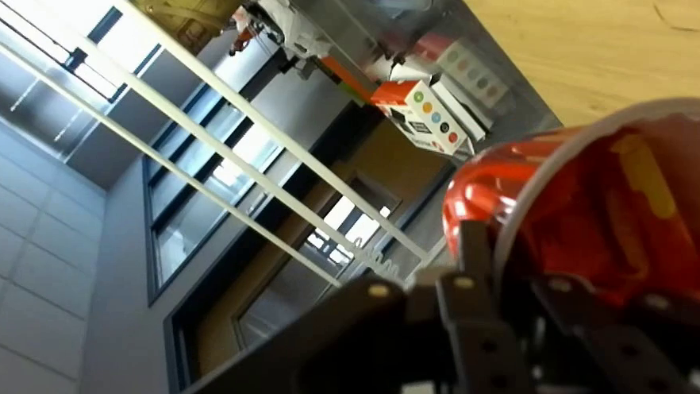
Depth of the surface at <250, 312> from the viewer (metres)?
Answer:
3.783m
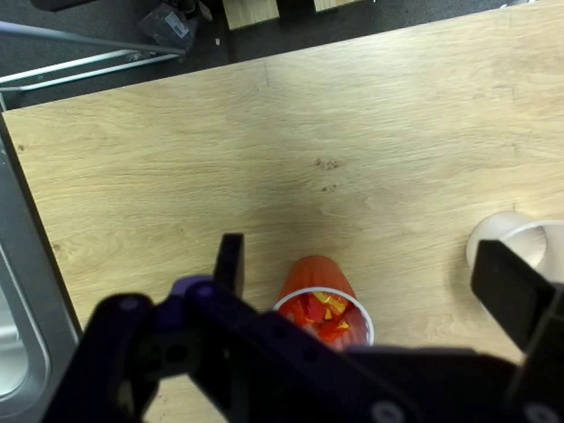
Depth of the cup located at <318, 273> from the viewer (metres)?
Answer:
0.437m
